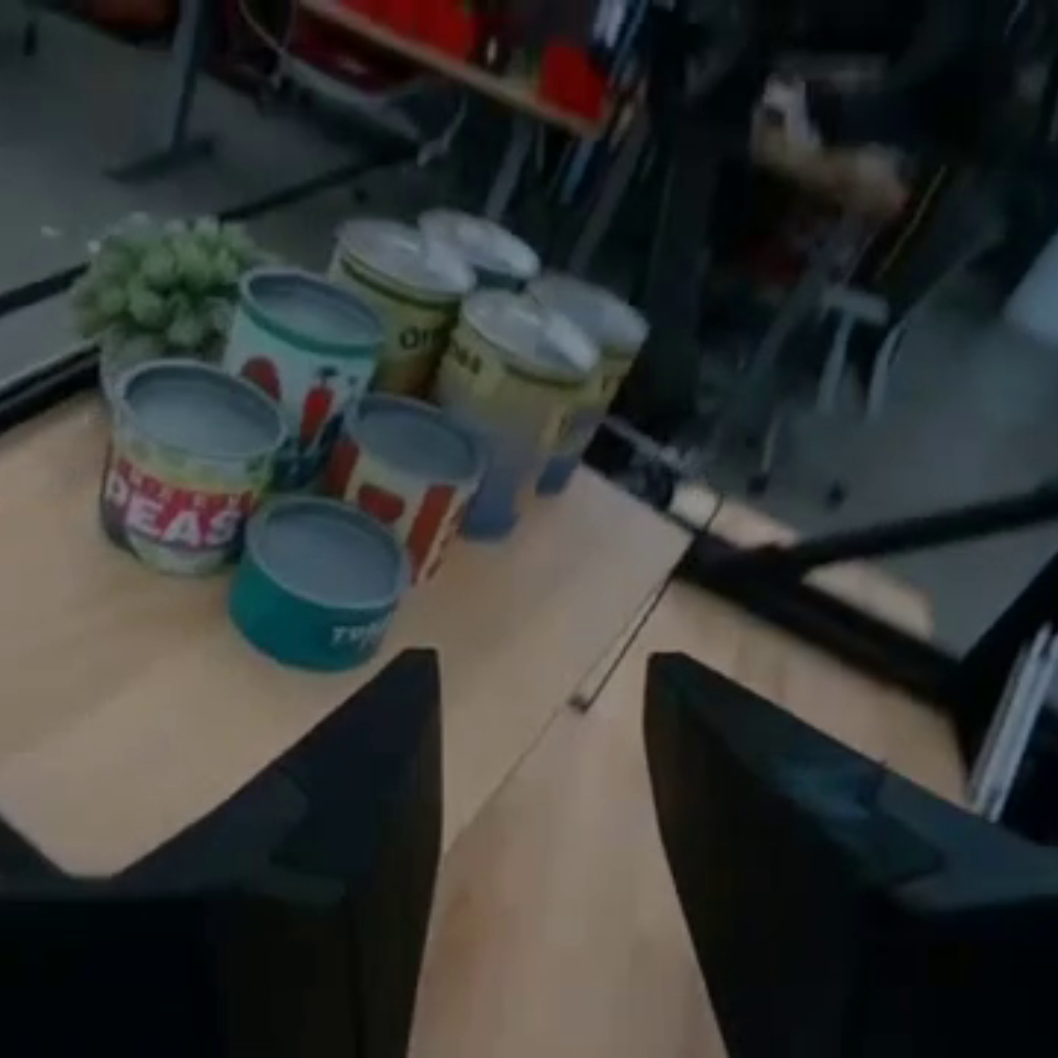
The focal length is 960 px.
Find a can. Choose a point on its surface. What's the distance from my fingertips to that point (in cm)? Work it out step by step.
Where the fingertips would meet: pixel (558, 706), depth ≈ 11.0 cm
Can: pixel (201, 430), depth ≈ 35.7 cm
Ahead = object depth − fingertip depth = 35.7 − 11.0 = 24.7 cm
Right of the fingertips ≈ -11.1 cm
Down from the fingertips ≈ -6.0 cm
Distance = √(ahead² + right² + down²) = √(24.7² + (-11.1)² + (-6.0)²) = 27.7 cm
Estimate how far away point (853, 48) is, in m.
0.425
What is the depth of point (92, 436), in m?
0.652
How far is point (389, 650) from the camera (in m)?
0.375
